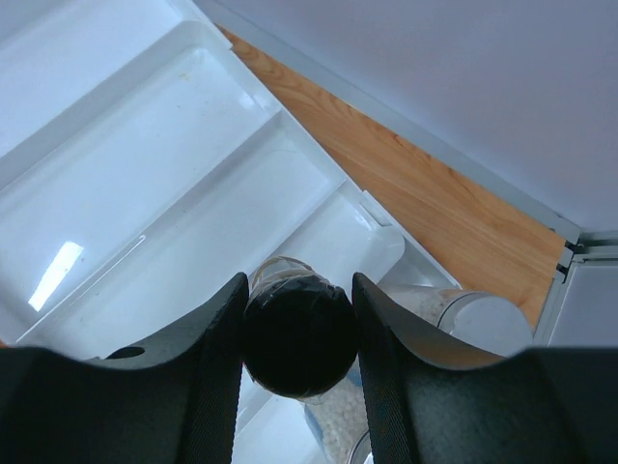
How much jaw opening does the plastic-wrapped black cap require in inches?
1.4
Checking: how far is the plastic-wrapped black cap from my camera right now in inches?
4.6
